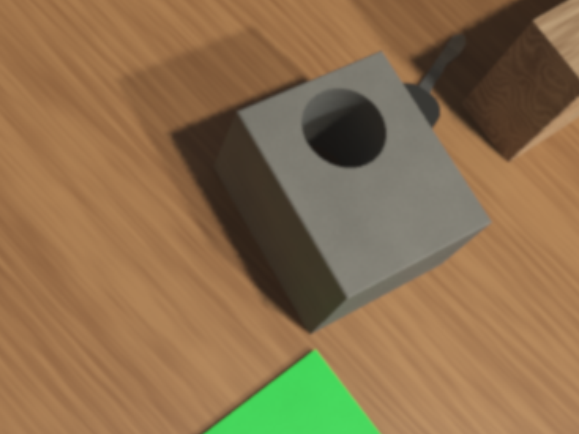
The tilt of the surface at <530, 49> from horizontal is 90°.
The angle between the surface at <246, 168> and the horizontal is 90°.
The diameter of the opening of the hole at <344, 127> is 2.9cm.
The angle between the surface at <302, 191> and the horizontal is 0°.
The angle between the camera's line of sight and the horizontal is 64°.
